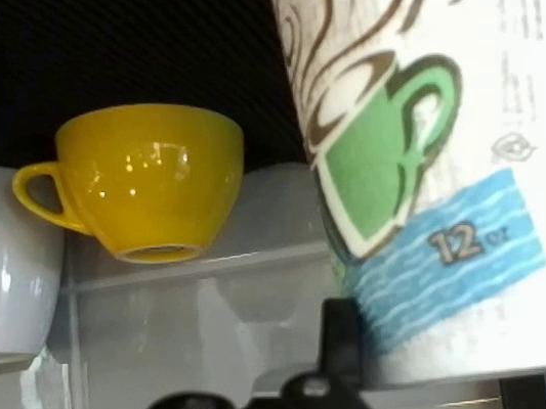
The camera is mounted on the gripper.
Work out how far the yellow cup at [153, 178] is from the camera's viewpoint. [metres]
0.350
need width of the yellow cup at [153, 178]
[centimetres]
8.9
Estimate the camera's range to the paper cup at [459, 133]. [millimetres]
141
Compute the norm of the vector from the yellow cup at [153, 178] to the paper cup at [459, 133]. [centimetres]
23.8
